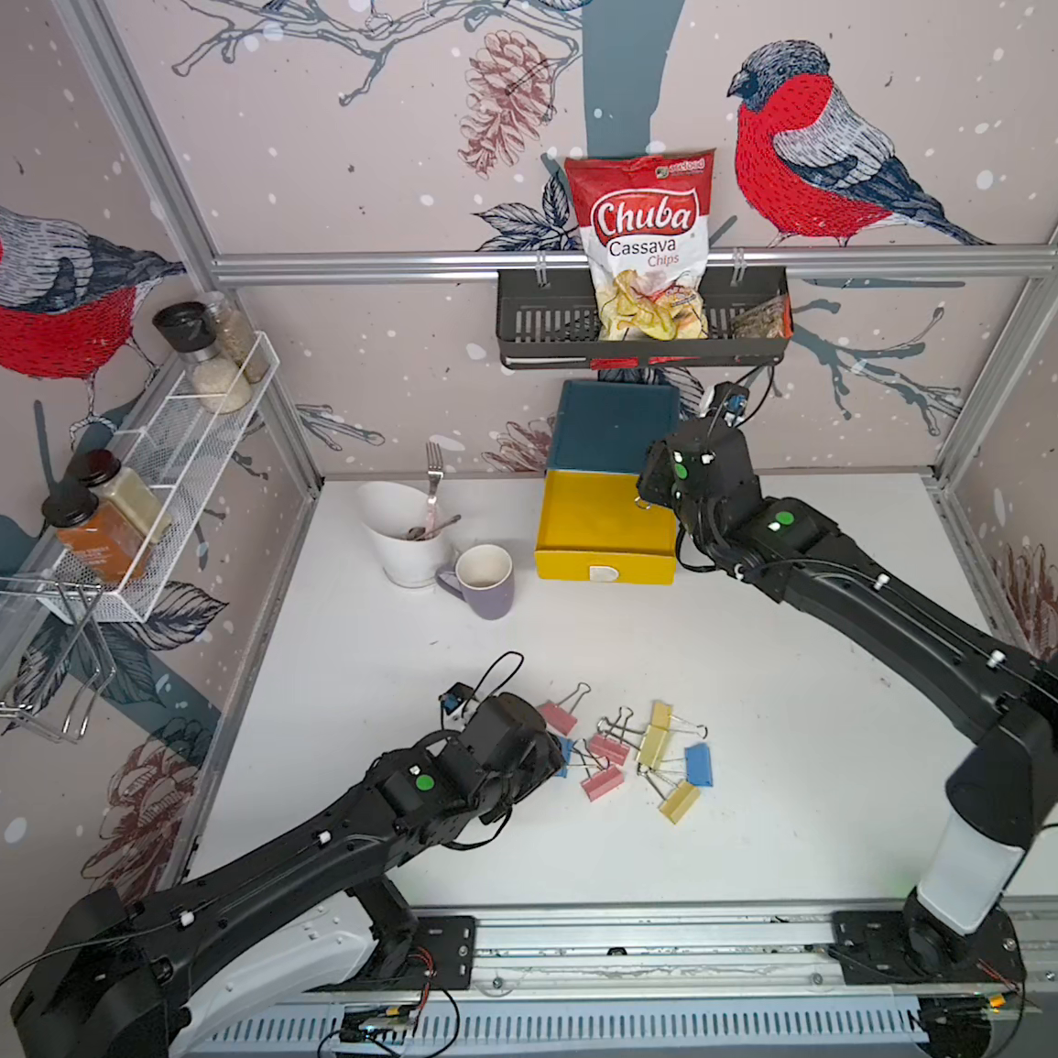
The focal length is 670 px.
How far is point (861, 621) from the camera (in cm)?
51.6
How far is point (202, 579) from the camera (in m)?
0.966
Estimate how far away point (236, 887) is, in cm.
46.1
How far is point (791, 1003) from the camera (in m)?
0.722
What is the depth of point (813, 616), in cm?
56.6
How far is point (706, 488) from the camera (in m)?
0.595
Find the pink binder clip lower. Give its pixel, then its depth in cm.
(594, 785), 85.8 cm
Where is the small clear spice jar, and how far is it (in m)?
(238, 343), 0.869 m
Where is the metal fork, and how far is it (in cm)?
(434, 455), 104.0 cm
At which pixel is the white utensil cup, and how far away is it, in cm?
(395, 516), 105.3 cm
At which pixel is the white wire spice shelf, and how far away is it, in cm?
(189, 421), 86.5 cm
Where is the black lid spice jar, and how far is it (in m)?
(219, 384), 0.842 m
